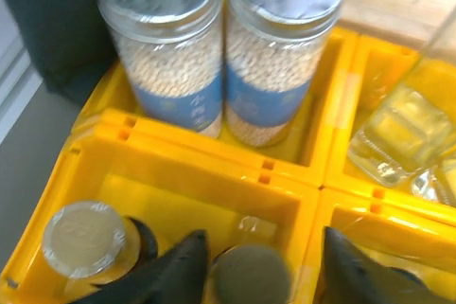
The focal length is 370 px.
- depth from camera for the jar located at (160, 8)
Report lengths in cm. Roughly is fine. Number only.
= 16
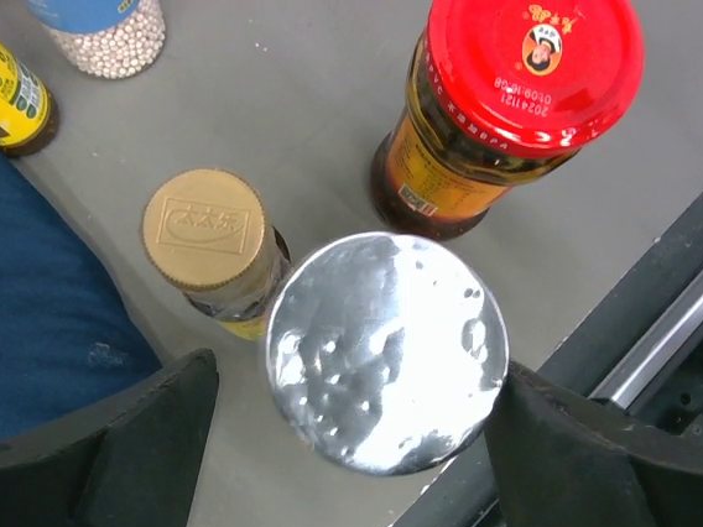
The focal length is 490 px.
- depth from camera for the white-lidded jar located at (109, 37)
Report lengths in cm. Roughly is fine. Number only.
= 23
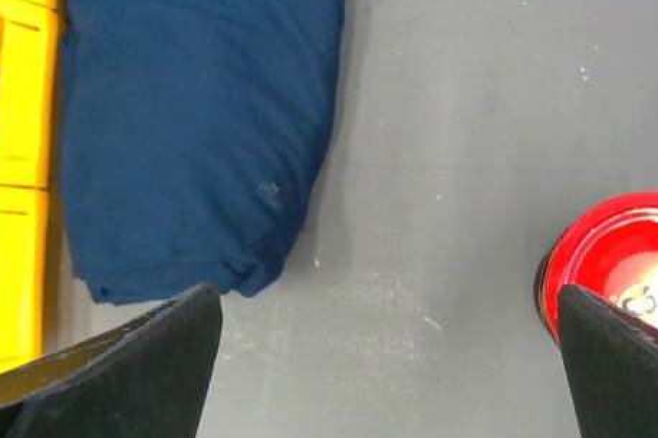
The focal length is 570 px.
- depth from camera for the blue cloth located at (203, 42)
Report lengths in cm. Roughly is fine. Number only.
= 33
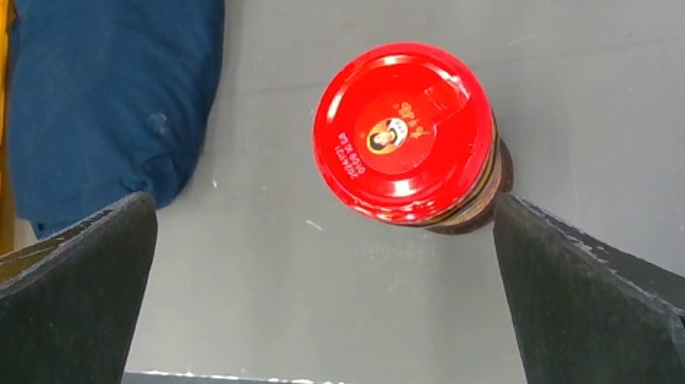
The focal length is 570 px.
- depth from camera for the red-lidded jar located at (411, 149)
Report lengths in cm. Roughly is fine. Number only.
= 20
